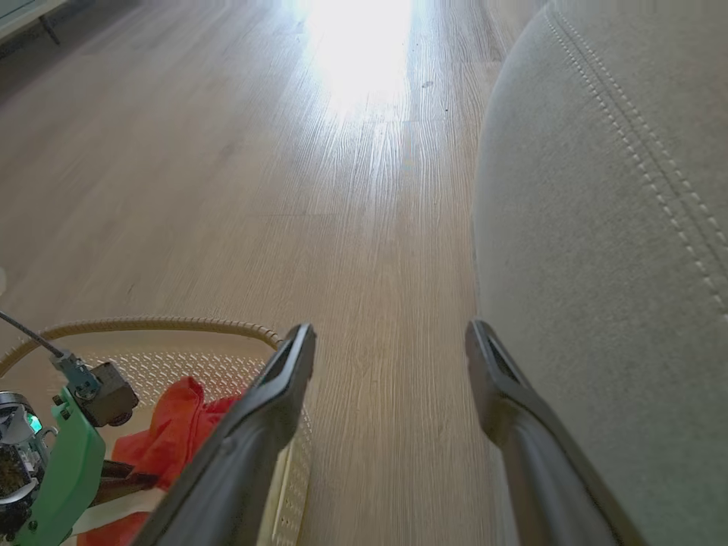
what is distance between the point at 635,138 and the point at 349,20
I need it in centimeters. 144.0cm.
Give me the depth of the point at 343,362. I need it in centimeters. 48.1cm.
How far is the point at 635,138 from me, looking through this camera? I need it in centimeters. 16.1cm.
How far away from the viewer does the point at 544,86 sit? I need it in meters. 0.251m.
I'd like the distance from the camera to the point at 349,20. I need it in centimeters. 132.4cm.
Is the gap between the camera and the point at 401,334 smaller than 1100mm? Yes.
